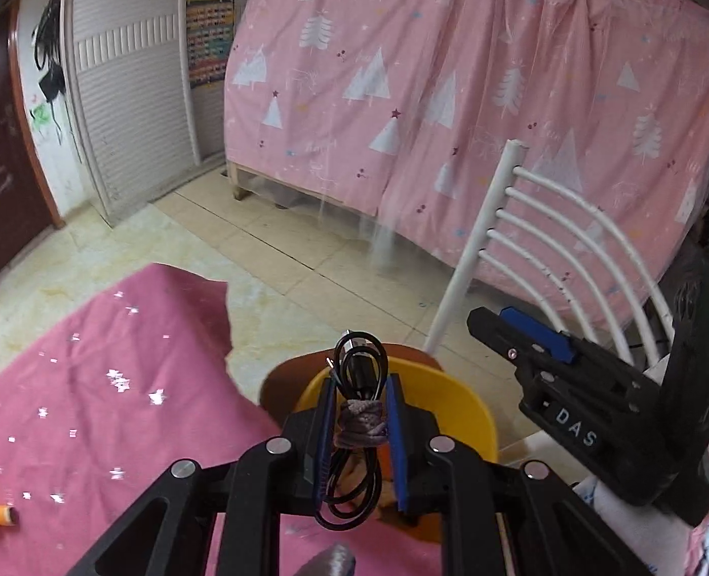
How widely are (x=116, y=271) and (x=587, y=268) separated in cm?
205.4

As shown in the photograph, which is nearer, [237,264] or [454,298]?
[454,298]

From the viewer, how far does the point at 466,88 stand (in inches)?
31.09

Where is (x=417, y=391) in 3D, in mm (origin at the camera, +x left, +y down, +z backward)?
(-78, 128, -367)

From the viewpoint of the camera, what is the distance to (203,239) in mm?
1445

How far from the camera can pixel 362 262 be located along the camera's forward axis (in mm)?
1391

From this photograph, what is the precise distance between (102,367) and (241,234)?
4.548 feet

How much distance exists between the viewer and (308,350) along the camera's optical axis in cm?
107.0

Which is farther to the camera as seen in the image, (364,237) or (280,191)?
(280,191)

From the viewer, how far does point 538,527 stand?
4.2 cm

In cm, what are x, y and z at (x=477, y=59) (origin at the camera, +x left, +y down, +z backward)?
(-37.4, -71.9, -71.8)

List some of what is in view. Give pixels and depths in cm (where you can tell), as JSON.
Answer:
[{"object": "coiled black cable", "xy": [358, 421]}, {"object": "yellow bin", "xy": [464, 411], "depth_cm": 33.2}, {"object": "pink-clothed table", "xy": [79, 396]}, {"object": "pink curtain", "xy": [459, 92], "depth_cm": 81.6}]

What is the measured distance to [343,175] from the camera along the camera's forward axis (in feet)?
3.897

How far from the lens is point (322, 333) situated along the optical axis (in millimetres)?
1123

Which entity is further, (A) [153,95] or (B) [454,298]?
(A) [153,95]

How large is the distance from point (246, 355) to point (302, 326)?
0.765 ft

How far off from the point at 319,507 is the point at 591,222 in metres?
1.084

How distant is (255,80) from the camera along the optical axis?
114.9 centimetres
